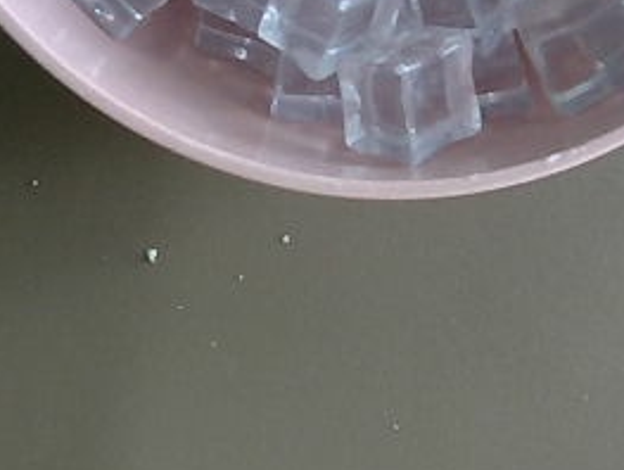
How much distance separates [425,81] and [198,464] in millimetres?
141

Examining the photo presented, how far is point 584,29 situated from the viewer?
229 mm

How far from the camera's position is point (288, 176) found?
0.21 metres

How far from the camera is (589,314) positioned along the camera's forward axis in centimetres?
31.2

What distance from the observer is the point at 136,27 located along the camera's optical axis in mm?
252

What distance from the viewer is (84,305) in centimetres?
30.8

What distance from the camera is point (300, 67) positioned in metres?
0.23

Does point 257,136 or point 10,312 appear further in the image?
point 10,312

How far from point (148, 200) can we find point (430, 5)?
109 mm

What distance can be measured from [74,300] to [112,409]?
33 millimetres

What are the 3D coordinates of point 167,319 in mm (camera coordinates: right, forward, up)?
(-41, 309, -24)

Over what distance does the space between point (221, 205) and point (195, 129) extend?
89mm

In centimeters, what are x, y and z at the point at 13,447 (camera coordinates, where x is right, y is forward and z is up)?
(-8.4, 31.1, -5.9)

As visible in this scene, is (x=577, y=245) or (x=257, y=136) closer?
(x=257, y=136)

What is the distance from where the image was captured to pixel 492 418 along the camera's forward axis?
1.029 ft

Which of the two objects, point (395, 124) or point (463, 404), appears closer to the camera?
point (395, 124)

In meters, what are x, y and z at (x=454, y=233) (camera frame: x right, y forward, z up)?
(0.040, 0.309, 0.000)

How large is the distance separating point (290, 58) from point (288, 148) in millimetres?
20

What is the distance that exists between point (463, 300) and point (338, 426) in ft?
0.17

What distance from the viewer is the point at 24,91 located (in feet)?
0.99

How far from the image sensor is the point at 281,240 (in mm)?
308
